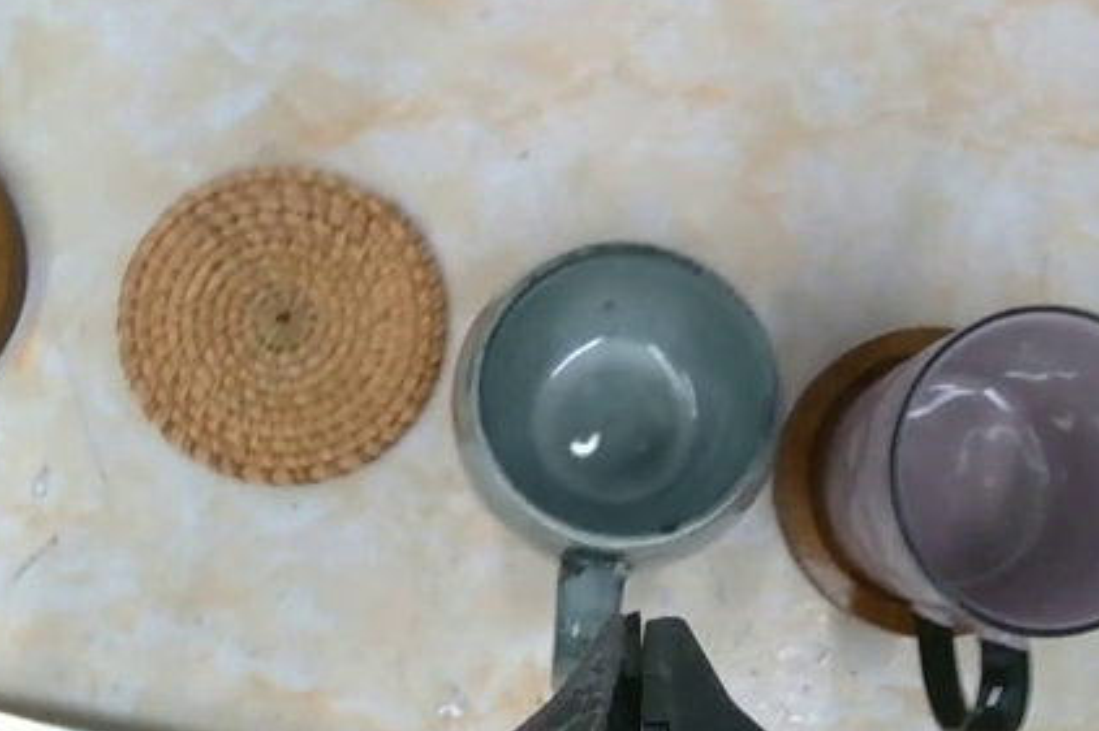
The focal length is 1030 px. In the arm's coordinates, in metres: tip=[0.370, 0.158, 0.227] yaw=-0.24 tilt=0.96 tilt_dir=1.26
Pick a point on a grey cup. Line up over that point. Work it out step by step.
Grey cup: pixel (618, 404)
Spot straight below the gripper: (594, 602)
Gap right in the picture ≈ 0.007 m
Gap up in the picture ≈ 0.067 m
Picture right, in the arm's axes = (cos(yaw), sin(yaw)) = (cos(-0.24), sin(-0.24)) = (0.971, -0.238)
Picture up, in the arm's axes = (-sin(yaw), cos(yaw)) = (0.238, 0.971)
Move = gap right × picture right + gap up × picture up = 0.007 × (0.971, -0.238) + 0.067 × (0.238, 0.971) = (0.023, 0.063) m
Goal = tip + move = (0.370, 0.158) + (0.023, 0.063) = (0.393, 0.221) m
Distance to move = √(0.023² + 0.063²) = 0.067 m
Lined up to begin with (within 0.02 m)? 0.067 ≥ 0.02, so no
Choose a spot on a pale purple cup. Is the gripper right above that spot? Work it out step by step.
Pale purple cup: pixel (1043, 474)
Spot straight below the gripper: (594, 602)
Gap right in the picture ≈ 0.153 m
Gap up in the picture ≈ 0.045 m
Picture right, in the arm's axes = (cos(yaw), sin(yaw)) = (cos(-0.24), sin(-0.24)) = (0.971, -0.238)
Picture up, in the arm's axes = (-sin(yaw), cos(yaw)) = (0.238, 0.971)
Move = gap right × picture right + gap up × picture up = 0.153 × (0.971, -0.238) + 0.045 × (0.238, 0.971) = (0.159, 0.007) m
Goal = tip + move = (0.370, 0.158) + (0.159, 0.007) = (0.529, 0.165) m
Distance to move = √(0.159² + 0.007²) = 0.159 m
Lined up (within 0.02 m)? 0.159 ≥ 0.02, so no
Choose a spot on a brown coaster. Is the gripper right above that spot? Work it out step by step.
Brown coaster: pixel (806, 482)
Spot straight below the gripper: (594, 602)
Gap right in the picture ≈ 0.071 m
Gap up in the picture ≈ 0.042 m
Picture right, in the arm's axes = (cos(yaw), sin(yaw)) = (cos(-0.24), sin(-0.24)) = (0.971, -0.238)
Picture up, in the arm's axes = (-sin(yaw), cos(yaw)) = (0.238, 0.971)
Move = gap right × picture right + gap up × picture up = 0.071 × (0.971, -0.238) + 0.042 × (0.238, 0.971) = (0.079, 0.024) m
Goal = tip + move = (0.370, 0.158) + (0.079, 0.024) = (0.449, 0.182) m
Distance to move = √(0.079² + 0.024²) = 0.083 m
Lined up (within 0.02 m)? 0.083 ≥ 0.02, so no
